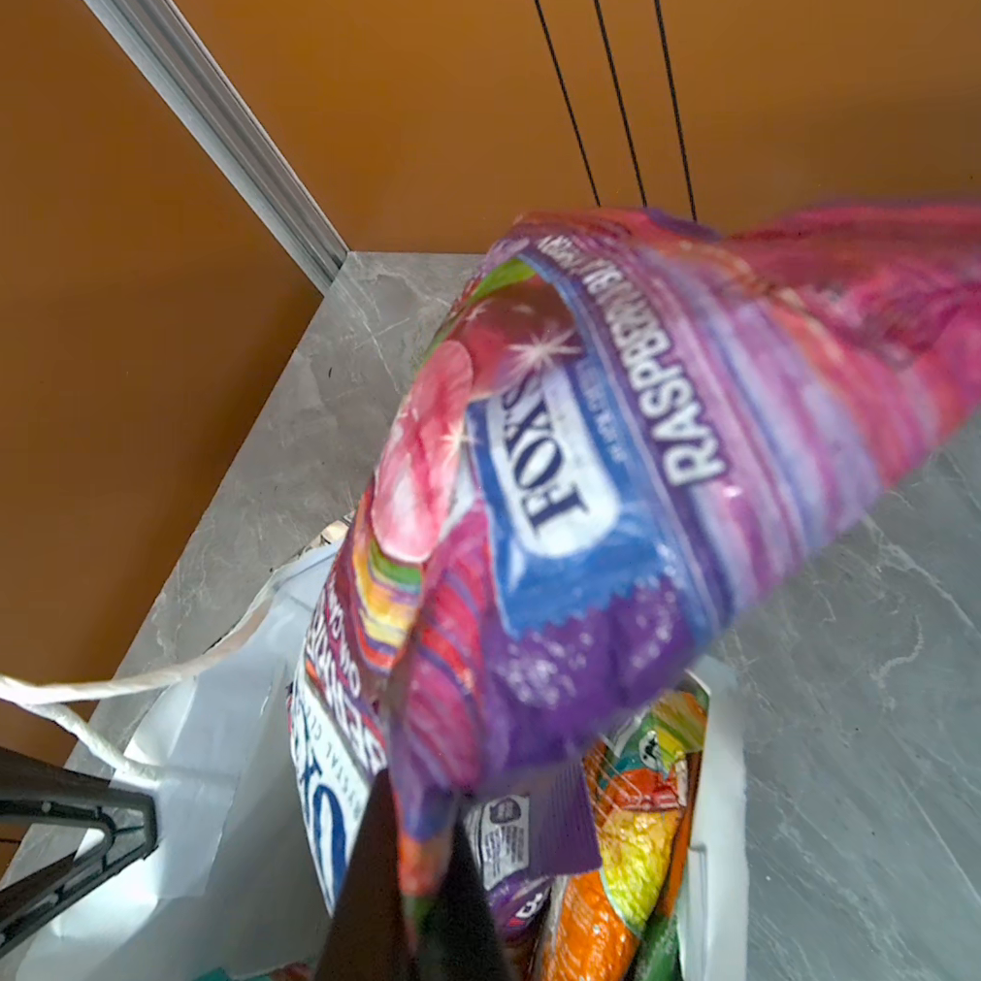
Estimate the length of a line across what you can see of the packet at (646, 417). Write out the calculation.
True span ≈ 6.1 cm
Opposite edges: (496, 245), (785, 577)
Span in pixels = √((785 - 496)² + (577 - 245)²) = 440 px
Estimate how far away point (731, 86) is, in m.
0.405
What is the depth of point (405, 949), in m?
0.063
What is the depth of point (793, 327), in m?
0.070
